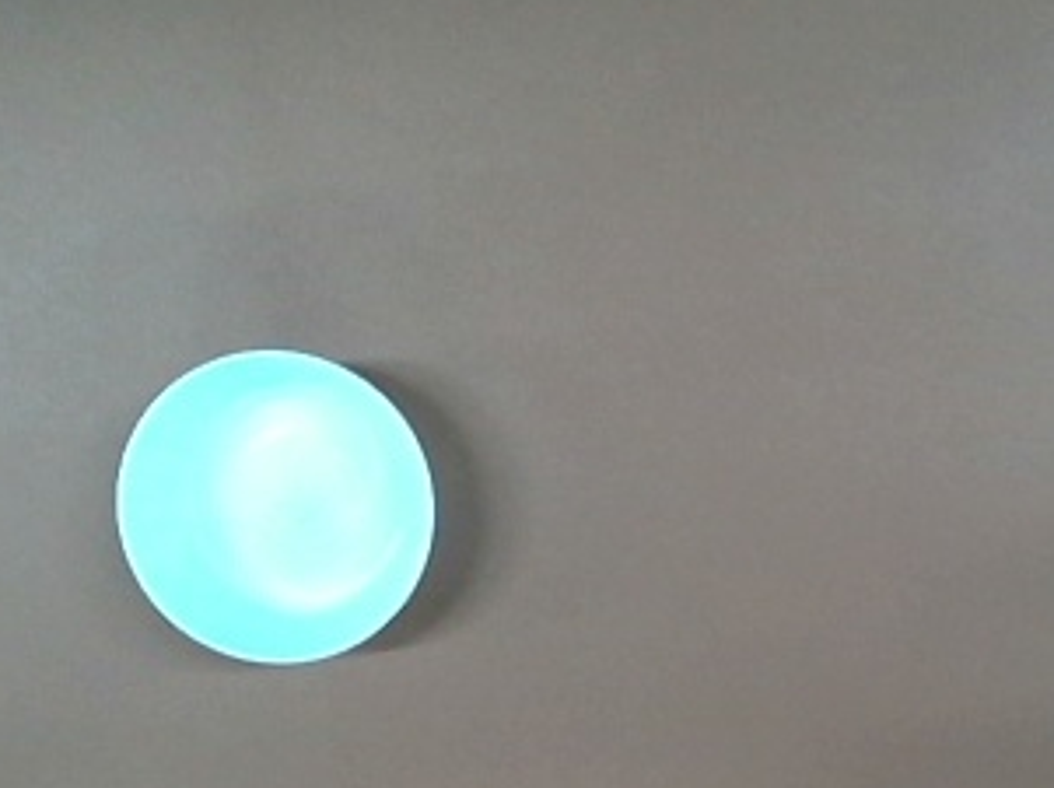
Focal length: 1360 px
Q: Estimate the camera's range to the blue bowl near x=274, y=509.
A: Close to 21.7 inches.
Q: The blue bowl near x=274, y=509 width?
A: Maybe 4.9 inches.
